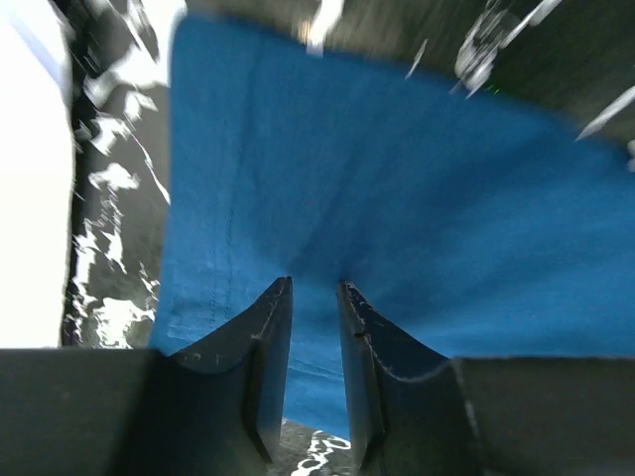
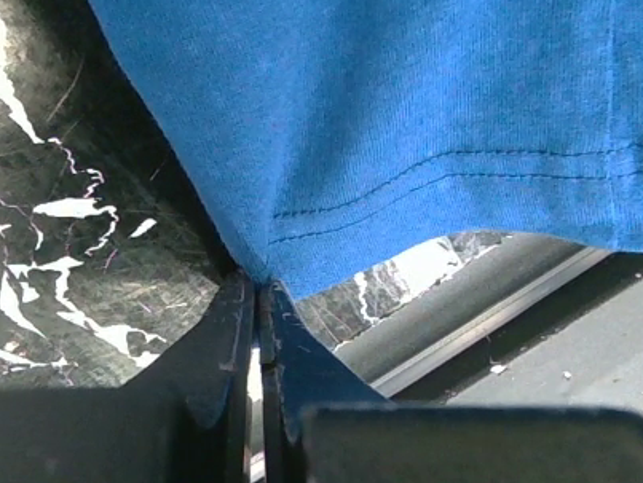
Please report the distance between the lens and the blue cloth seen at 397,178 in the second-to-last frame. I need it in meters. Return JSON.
{"value_m": 0.137}
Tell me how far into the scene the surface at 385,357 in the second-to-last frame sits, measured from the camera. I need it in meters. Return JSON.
{"value_m": 0.077}
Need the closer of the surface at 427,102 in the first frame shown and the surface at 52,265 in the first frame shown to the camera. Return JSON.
{"value": "surface at 427,102 in the first frame shown"}
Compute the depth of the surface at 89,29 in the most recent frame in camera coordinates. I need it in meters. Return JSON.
{"value_m": 0.112}
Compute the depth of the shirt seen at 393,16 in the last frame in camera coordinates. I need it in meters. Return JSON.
{"value_m": 0.115}
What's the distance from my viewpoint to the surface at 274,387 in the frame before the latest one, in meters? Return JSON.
{"value_m": 0.104}
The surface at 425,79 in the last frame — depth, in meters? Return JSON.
{"value_m": 0.123}
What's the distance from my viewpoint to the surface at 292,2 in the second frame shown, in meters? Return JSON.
{"value_m": 0.115}
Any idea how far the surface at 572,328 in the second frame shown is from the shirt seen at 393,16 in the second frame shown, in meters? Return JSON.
{"value_m": 0.127}
